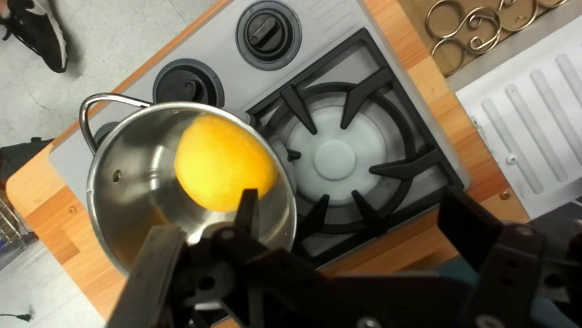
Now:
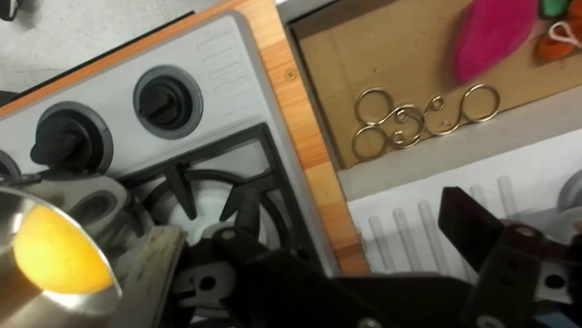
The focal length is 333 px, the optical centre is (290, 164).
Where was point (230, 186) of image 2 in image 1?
[343, 95]
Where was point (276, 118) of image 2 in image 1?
[372, 23]
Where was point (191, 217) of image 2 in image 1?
[313, 132]
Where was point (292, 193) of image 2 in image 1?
[404, 88]
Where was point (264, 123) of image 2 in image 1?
[363, 28]
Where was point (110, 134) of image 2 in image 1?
[219, 80]
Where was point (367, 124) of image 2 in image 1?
[441, 38]
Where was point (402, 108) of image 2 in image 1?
[473, 13]
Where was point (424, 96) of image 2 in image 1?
out of view
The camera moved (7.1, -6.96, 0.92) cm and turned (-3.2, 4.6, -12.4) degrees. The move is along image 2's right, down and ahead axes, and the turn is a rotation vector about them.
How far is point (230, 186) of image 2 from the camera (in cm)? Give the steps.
In image 1: (343, 95)
Lens distortion: small
Without the rotation = (343, 95) rotated by (3.2, -4.6, 12.4) degrees = (332, 87)
Shift in x = 332 - 230 = 102 px
Pixels from centre = 332 - 290 = 42 px
Depth = (focal length * move right - pixels from centre * move ahead) / shift = (333 * 7.1 - 42 * 0.92) / 102 = (2364.3 - 38.64) / 102 = 2325.66 / 102 = 22.8 cm
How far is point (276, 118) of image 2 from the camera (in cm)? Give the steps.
In image 1: (372, 23)
Lens distortion: small
Without the rotation = (372, 23) rotated by (3.2, -4.6, 12.4) degrees = (376, 22)
Shift in x = 376 - 276 = 100 px
Pixels from centre = 376 - 290 = 86 px
Depth = (focal length * move right - pixels from centre * move ahead) / shift = (333 * 7.1 - 86 * 0.92) / 100 = (2364.3 - 79.12) / 100 = 2285.18 / 100 = 22.9 cm
